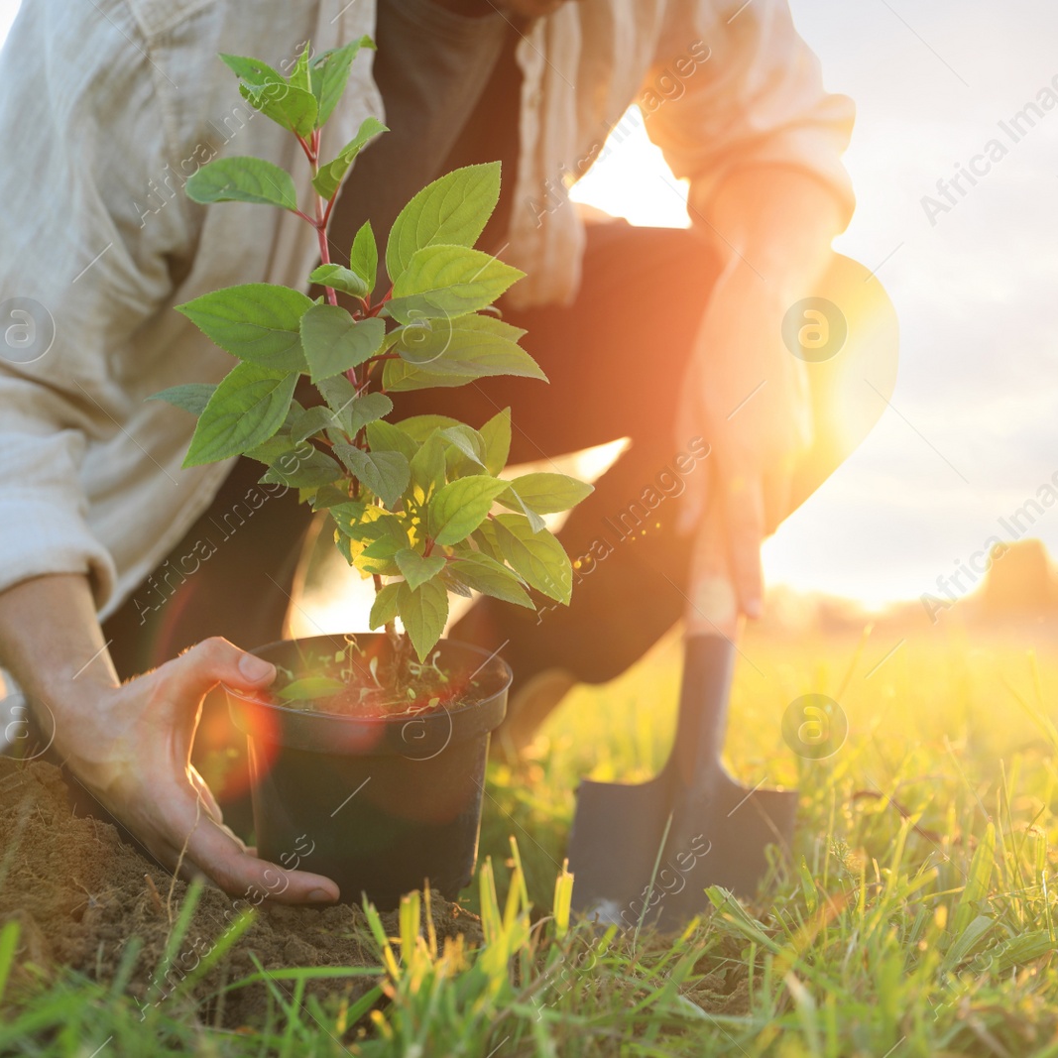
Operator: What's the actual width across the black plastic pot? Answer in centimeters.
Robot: 17.5 cm, roughly.
